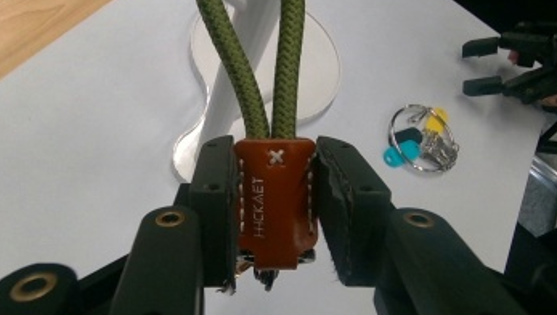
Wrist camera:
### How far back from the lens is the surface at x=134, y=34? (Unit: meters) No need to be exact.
Approx. 0.34 meters.

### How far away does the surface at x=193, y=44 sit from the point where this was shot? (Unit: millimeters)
Approx. 355 millimeters.

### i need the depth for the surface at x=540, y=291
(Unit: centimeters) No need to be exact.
Approx. 7 centimeters.

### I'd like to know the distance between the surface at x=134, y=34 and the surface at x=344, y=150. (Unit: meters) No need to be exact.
Approx. 0.32 meters.

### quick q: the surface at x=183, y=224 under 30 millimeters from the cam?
No.

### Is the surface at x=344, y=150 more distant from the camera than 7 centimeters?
Yes.

